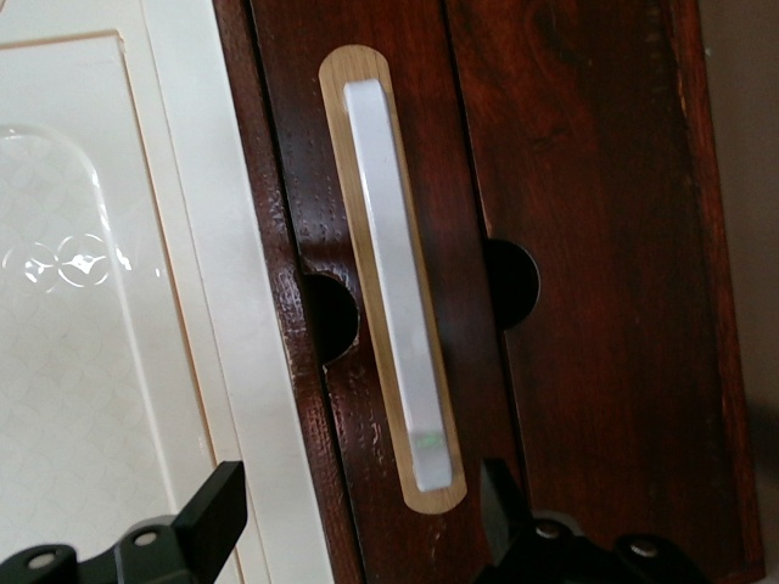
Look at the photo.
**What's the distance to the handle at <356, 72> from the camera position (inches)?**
7.5 in.

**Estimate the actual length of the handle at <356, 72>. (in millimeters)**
204 mm.

